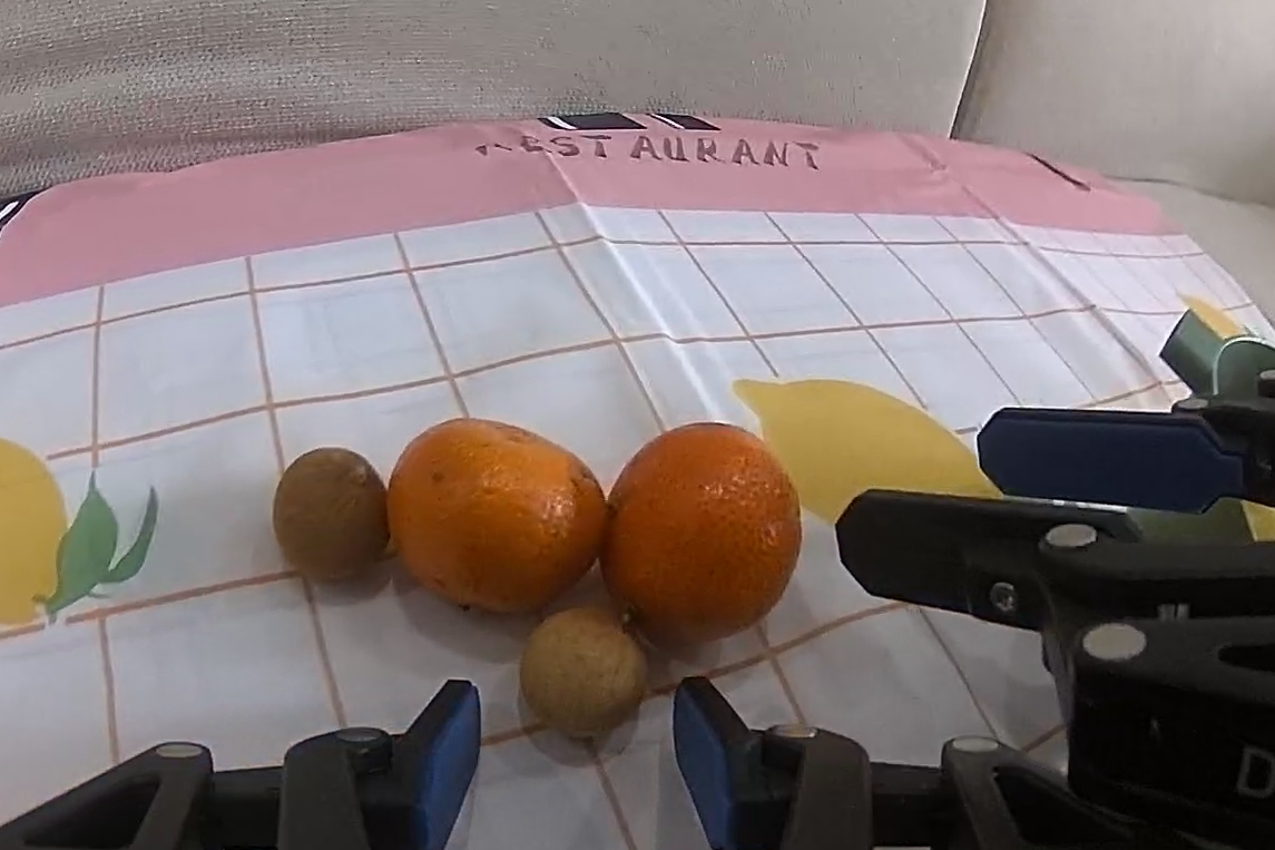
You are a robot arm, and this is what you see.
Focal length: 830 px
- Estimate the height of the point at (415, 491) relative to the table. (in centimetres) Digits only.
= 3.3
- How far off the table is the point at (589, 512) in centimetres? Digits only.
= 3.1
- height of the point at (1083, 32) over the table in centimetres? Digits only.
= 8.1
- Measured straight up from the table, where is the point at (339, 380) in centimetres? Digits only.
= 0.0
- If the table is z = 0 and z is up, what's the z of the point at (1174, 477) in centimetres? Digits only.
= 8.8
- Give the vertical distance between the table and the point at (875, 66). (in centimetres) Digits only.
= 2.0
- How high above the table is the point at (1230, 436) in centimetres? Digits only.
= 10.1
